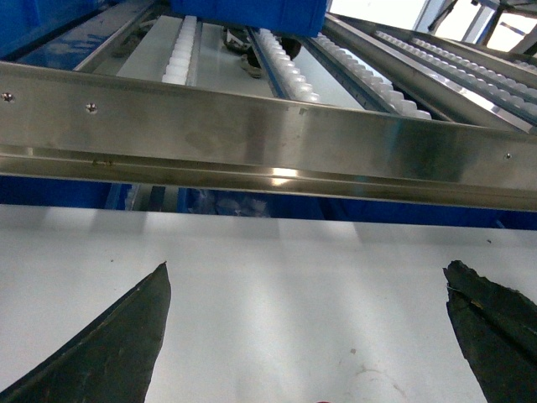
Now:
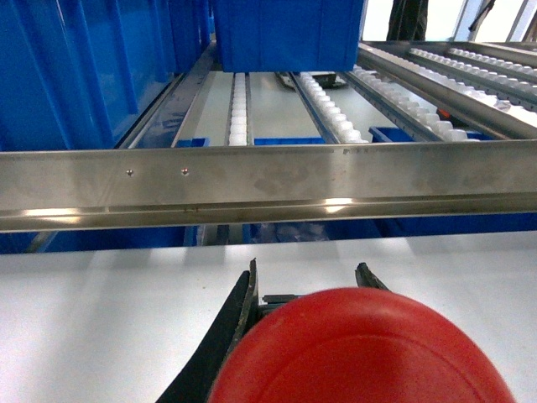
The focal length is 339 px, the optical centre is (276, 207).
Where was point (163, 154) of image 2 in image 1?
[59, 77]
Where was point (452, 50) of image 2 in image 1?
[415, 40]
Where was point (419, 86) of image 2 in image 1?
[384, 65]
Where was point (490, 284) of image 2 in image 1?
[432, 278]
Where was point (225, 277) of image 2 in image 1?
[141, 250]
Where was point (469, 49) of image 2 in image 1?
[430, 41]
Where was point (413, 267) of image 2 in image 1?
[357, 255]
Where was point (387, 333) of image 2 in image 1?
on the gripper
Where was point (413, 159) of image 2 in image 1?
[376, 132]
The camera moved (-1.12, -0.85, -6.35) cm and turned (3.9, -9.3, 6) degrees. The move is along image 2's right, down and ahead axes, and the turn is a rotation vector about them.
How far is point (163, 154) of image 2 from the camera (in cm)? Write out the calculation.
In image 1: (59, 77)
Lens distortion: small
Corrected for the turn = (59, 77) rotated by (-3.9, 9.3, -6) degrees = (124, 131)
Shift in x = 124 - 163 = -39 px
Pixels from centre = 124 - 276 = -152 px
Depth = (focal length × move right - pixels from centre × move ahead) / shift = (339 × (-1.12) - (-152) × (-6.35)) / (-39) = (-379.68 - 965.2) / (-39) = -1344.88 / (-39) = 34.5 cm
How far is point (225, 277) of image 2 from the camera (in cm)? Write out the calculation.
In image 1: (141, 250)
Lens distortion: small
Corrected for the turn = (141, 250) rotated by (-3.9, 9.3, -6) degrees = (206, 282)
Shift in x = 206 - 225 = -19 px
Pixels from centre = 206 - 276 = -70 px
Depth = (focal length × move right - pixels from centre × move ahead) / shift = (339 × (-1.12) - (-70) × (-6.35)) / (-19) = (-379.68 - 444.5) / (-19) = -824.18 / (-19) = 43.4 cm
